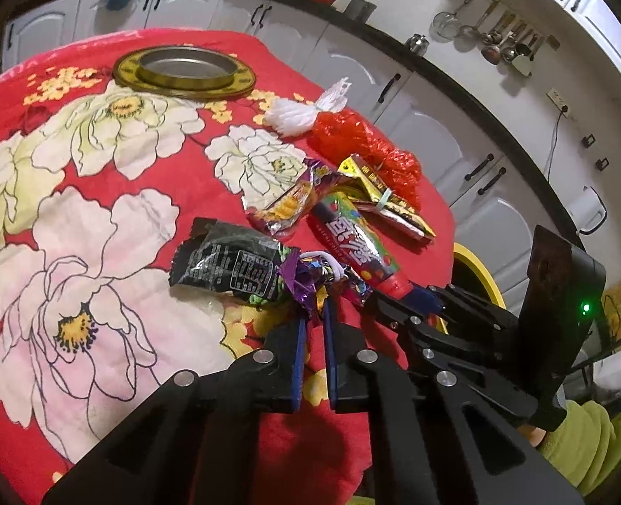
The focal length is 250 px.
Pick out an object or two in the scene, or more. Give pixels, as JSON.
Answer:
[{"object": "purple wrapper", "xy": [299, 280]}]

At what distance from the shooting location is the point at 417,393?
2.52 inches

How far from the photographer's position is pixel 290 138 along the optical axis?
252mm

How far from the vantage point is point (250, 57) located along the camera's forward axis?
332mm

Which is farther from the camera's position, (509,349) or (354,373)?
(509,349)

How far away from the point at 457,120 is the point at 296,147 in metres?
0.662

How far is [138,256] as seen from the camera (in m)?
0.117

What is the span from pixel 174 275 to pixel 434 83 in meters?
0.848

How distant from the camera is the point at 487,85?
0.813 m

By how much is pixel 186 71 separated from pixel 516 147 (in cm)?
81.3

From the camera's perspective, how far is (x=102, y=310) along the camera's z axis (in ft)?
0.304

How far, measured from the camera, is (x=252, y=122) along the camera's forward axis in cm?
23.9

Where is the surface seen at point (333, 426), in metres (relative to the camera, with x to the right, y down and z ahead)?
(0.013, 0.097, 0.117)

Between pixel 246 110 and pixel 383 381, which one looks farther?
pixel 246 110

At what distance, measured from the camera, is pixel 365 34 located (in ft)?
2.038

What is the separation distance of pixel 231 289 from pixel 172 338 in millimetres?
40

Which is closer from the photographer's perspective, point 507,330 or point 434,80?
point 507,330

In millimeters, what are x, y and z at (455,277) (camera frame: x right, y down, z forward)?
(298, 52, 461)
